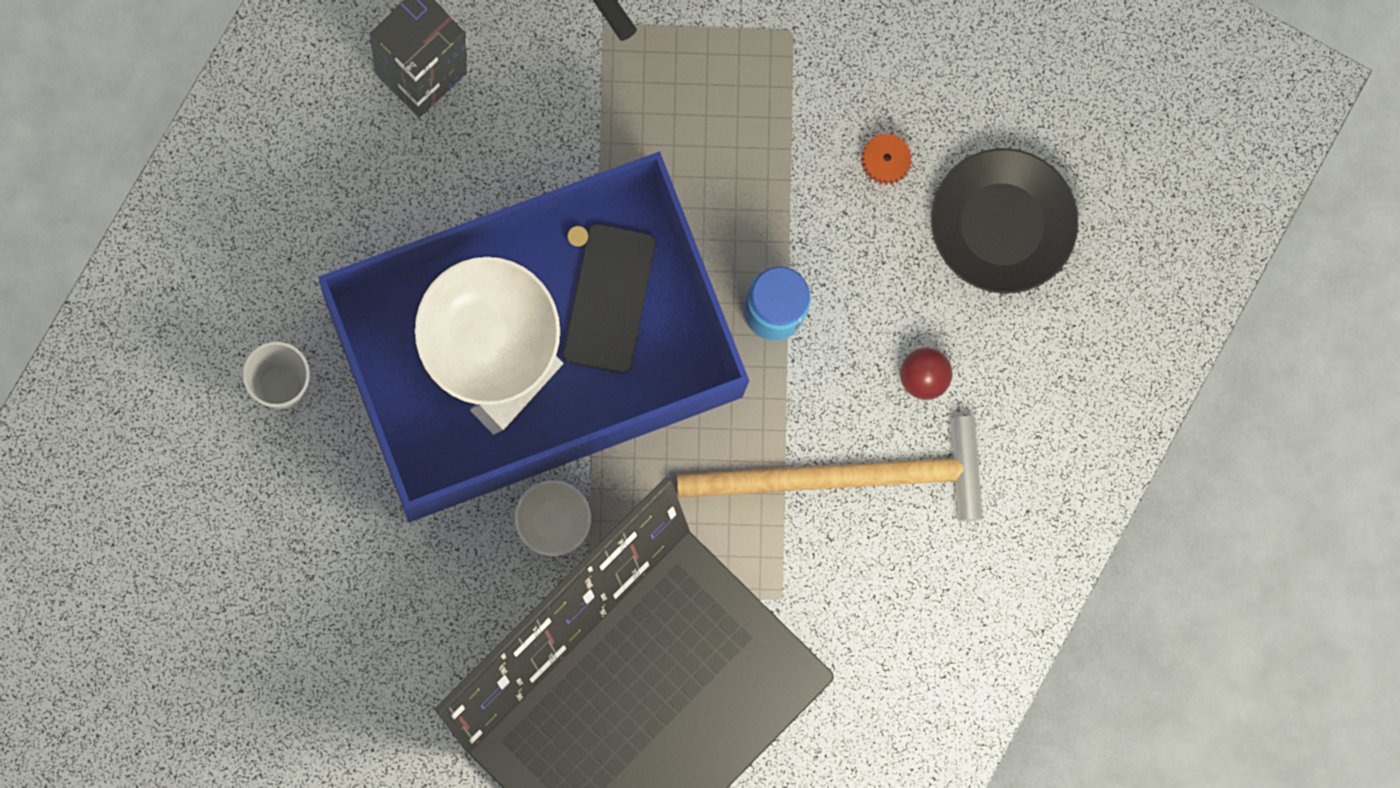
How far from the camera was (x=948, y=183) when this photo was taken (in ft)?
13.924

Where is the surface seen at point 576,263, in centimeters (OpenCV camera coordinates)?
(-13.2, -14.0, 422.7)

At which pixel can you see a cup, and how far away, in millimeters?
(276, 375), 4193 millimeters

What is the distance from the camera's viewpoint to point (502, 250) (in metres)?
4.225

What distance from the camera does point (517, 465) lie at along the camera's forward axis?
13.363 feet

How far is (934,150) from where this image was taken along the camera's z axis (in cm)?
427.0

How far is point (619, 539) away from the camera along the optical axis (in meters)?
3.991

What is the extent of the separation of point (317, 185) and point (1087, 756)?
1411 millimetres

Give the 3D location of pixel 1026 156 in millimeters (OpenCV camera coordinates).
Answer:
(352, -256, 4251)

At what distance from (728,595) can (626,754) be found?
0.654ft

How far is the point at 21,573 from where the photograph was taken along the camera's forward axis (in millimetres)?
4152

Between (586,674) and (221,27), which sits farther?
(221,27)

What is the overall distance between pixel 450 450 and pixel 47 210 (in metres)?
1.119

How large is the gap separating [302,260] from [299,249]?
0.012m

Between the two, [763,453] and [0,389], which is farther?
[0,389]

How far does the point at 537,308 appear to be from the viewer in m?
4.116

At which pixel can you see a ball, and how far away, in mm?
(926,373), 4175 mm

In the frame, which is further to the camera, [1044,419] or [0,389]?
[0,389]

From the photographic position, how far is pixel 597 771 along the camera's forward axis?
4138 mm
